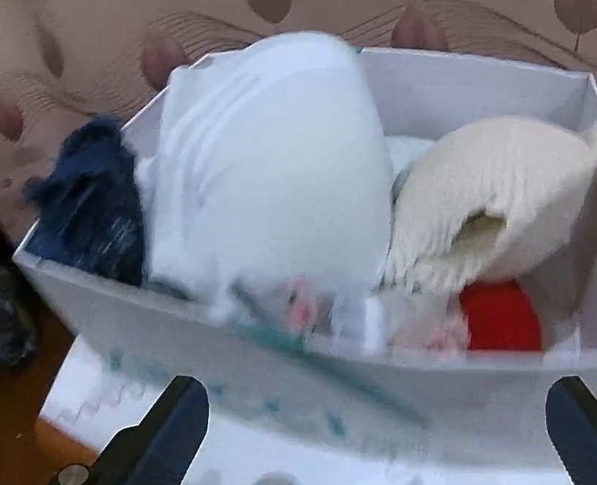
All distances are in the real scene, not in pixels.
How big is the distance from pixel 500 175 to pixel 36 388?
3.407 ft

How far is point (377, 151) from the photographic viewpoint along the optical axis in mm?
206

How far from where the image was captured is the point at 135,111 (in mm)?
521

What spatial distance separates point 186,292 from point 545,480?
0.660 feet

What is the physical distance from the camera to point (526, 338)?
0.661 ft

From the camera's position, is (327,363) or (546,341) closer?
(327,363)

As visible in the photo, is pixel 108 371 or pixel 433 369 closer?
pixel 433 369

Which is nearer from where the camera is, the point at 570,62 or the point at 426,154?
the point at 426,154

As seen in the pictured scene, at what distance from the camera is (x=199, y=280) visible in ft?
0.67

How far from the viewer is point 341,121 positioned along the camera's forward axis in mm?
199

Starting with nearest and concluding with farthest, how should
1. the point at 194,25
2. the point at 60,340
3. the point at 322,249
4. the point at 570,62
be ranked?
the point at 322,249, the point at 570,62, the point at 194,25, the point at 60,340

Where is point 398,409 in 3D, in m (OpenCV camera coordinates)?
(0.037, 0.064, 0.161)

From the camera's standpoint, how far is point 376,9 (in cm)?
37.2

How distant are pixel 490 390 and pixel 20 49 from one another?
632mm

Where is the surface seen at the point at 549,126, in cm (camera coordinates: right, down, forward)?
(11.1, -5.4, 17.5)

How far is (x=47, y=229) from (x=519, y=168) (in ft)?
0.70

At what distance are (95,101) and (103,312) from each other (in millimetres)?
410

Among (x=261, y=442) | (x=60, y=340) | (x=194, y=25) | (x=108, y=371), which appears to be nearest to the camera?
(x=261, y=442)

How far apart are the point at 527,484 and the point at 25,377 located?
3.459ft

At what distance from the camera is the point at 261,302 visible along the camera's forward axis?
0.622ft

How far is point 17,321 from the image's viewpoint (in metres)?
0.86

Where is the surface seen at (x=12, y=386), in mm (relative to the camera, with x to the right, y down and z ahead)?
(-694, 323, 870)

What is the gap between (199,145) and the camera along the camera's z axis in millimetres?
225
